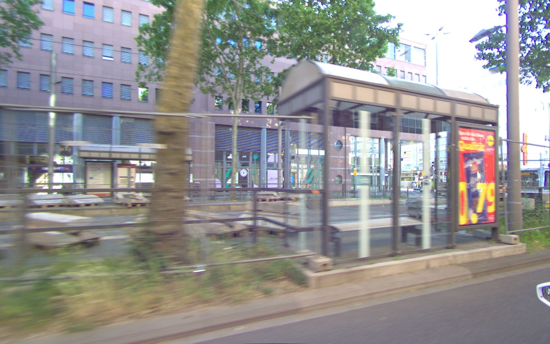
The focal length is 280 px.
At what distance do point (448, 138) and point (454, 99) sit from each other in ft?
2.25

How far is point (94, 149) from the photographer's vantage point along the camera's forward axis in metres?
13.6

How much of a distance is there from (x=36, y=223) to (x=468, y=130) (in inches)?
295

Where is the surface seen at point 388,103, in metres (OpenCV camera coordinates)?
(1.71, -1.05, 4.36)

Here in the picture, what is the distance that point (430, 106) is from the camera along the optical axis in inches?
186

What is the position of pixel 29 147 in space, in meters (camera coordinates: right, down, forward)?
(-19.57, -2.00, 22.32)

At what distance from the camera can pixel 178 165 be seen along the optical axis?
350 cm

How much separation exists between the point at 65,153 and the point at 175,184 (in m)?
25.6

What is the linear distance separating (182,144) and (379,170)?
1434 inches

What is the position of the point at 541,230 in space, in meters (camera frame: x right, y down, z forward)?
(6.04, 1.24, 6.45)

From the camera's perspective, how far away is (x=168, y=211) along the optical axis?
3.38 m

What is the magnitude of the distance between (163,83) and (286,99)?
6.96 feet

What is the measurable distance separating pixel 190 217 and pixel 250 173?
80.7ft

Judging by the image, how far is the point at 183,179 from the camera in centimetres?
341

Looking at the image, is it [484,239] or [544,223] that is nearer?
[484,239]

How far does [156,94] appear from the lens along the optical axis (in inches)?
138

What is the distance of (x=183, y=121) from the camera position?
3.58 metres

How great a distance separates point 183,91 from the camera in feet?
12.1

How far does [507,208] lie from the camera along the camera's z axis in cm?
616

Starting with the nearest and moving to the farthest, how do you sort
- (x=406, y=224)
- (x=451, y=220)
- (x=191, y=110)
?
1. (x=191, y=110)
2. (x=451, y=220)
3. (x=406, y=224)

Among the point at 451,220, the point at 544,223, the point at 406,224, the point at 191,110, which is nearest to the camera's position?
the point at 191,110

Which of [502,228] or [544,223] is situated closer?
[502,228]

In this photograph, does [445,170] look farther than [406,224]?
No
